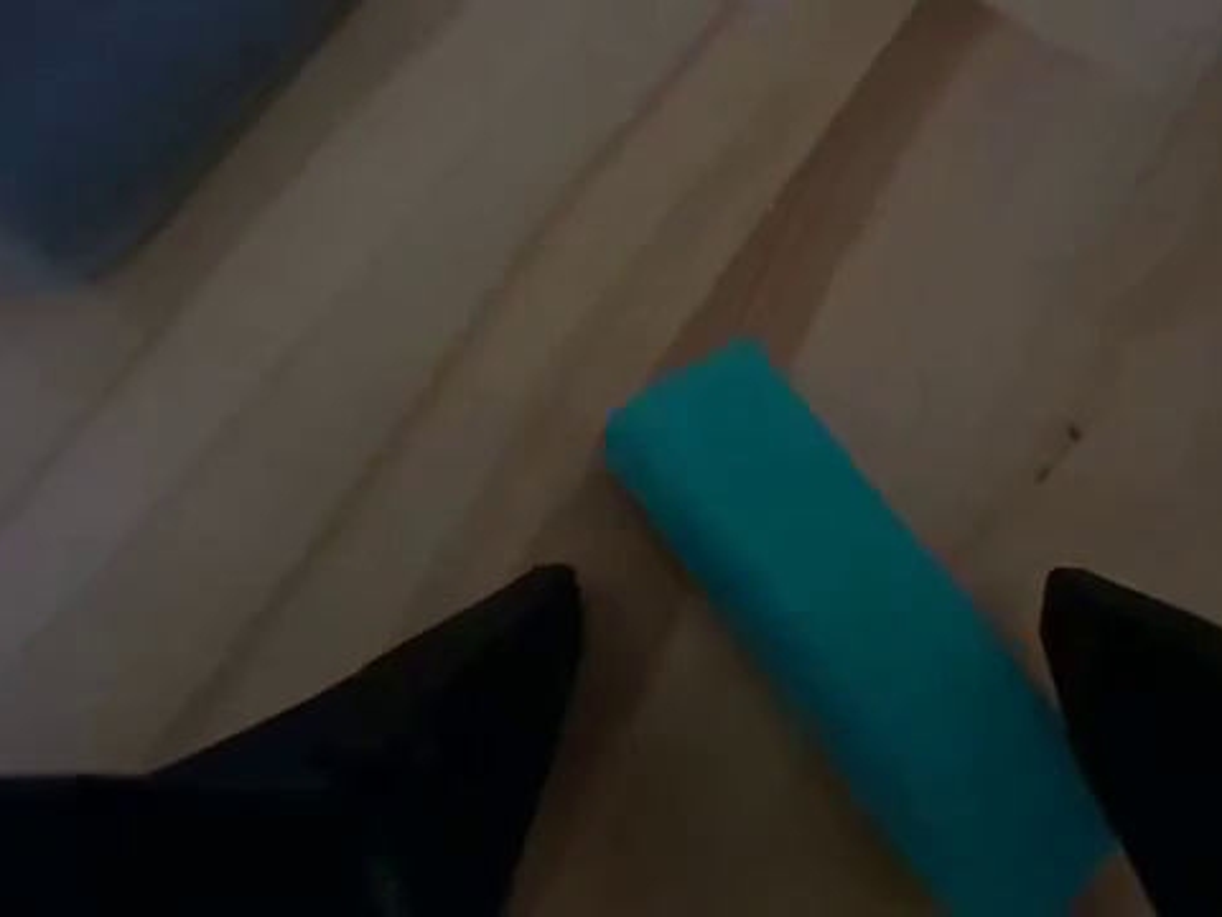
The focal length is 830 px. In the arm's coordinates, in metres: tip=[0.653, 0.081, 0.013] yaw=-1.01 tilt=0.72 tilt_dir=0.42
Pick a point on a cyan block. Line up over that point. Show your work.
Cyan block: at (856, 648)
Where the gripper would land: (809, 609)
Offset right in the image ≈ 0.001 m
Offset up in the image ≈ -0.008 m
Image right, in the arm's axes = (cos(yaw), sin(yaw)) = (cos(-1.01), sin(-1.01)) = (0.532, -0.847)
Image up, in the arm's axes = (-sin(yaw), cos(yaw)) = (0.847, 0.532)
Move = offset right × image right + offset up × image up = 0.001 × (0.532, -0.847) + (-0.008) × (0.847, 0.532) = (-0.006, -0.005) m
Goal = tip + move = (0.653, 0.081) + (-0.006, -0.005) = (0.647, 0.076) m
Length of the move = √((-0.006)² + (-0.005)²) = 0.008 m
Lined up already (within 0.02 m)? 0.008 < 0.02, so yes
